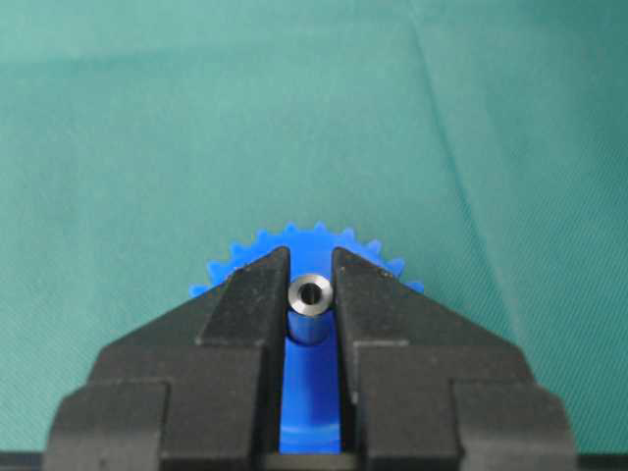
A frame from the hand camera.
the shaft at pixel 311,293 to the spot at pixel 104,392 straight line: 0.08 metres.
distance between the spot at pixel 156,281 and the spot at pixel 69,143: 0.07 metres.
